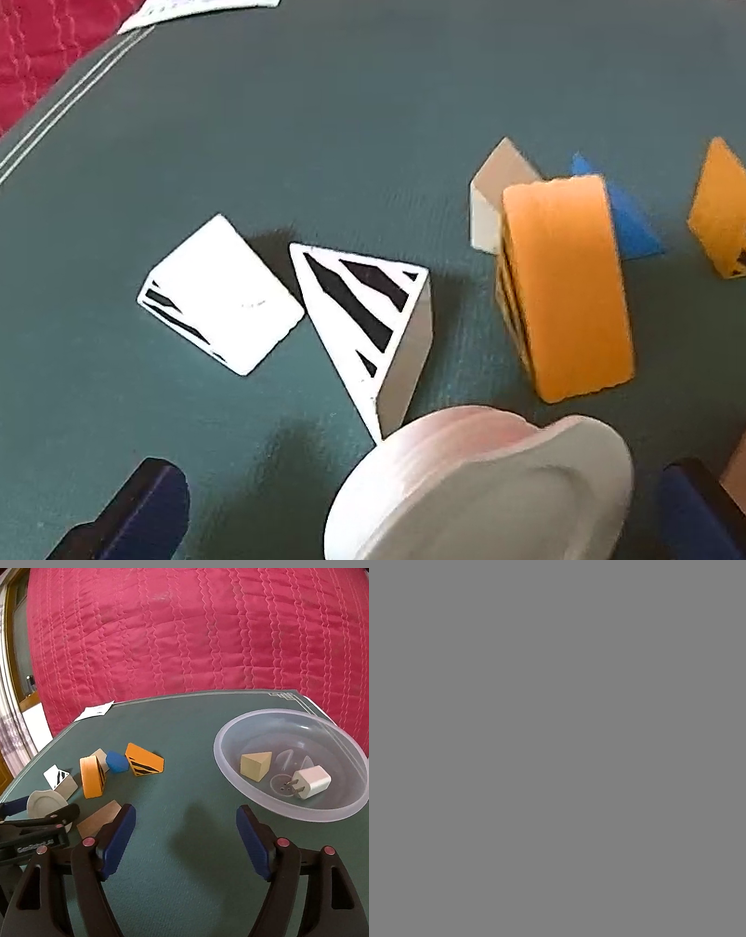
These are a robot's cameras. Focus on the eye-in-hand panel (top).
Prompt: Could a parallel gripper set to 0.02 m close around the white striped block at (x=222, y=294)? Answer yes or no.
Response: No

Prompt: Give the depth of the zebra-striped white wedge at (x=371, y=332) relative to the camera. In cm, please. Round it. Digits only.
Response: 13

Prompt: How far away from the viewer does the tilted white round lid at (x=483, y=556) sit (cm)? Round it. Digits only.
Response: 9

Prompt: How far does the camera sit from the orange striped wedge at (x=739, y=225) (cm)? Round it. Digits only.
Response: 17

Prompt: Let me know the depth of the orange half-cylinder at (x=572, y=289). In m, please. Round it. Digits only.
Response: 0.15

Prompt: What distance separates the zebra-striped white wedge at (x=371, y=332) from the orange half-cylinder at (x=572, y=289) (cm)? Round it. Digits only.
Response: 6

